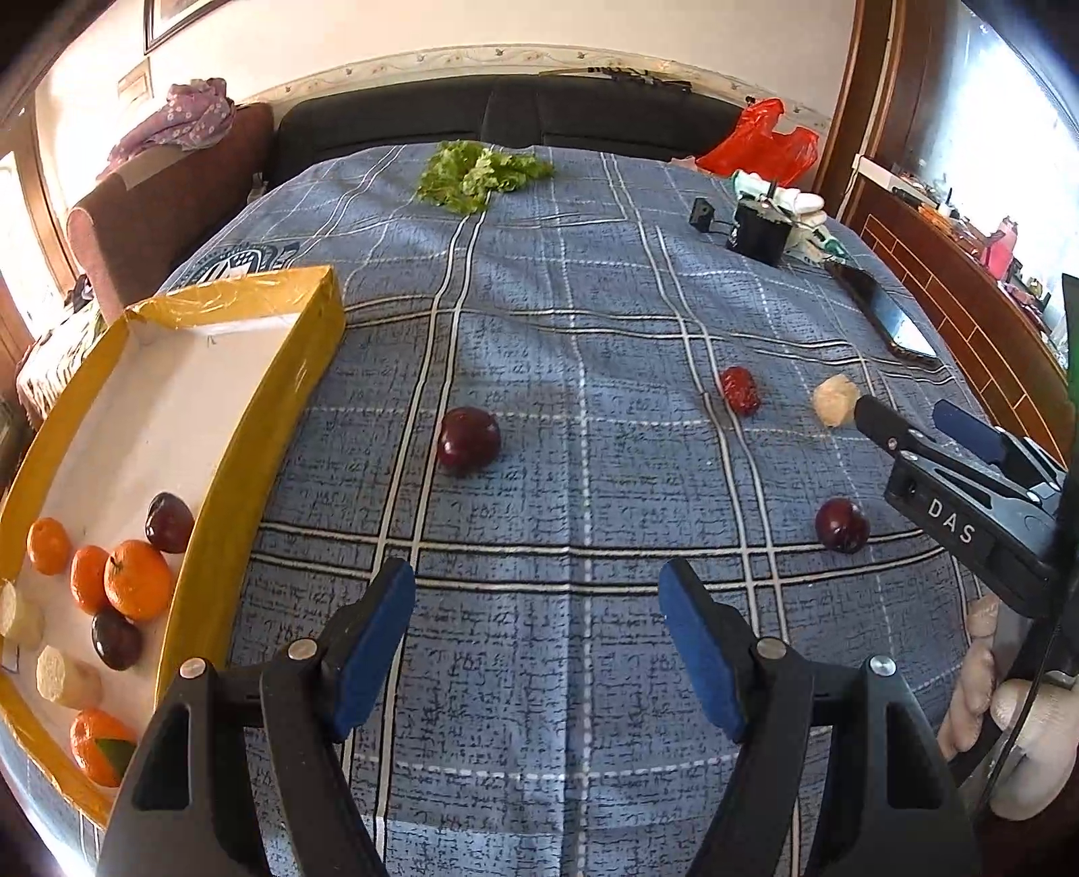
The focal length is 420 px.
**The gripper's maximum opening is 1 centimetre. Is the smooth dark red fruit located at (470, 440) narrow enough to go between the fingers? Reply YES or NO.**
NO.

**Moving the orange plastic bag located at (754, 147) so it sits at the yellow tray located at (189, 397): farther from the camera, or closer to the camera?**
Closer.

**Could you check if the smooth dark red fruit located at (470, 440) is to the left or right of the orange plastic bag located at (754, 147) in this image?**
Left.

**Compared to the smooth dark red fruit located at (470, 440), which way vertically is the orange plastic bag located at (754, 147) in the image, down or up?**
Up.

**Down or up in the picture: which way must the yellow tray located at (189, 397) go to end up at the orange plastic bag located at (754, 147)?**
Up.

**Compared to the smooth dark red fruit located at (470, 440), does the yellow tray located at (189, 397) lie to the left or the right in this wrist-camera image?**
Left.

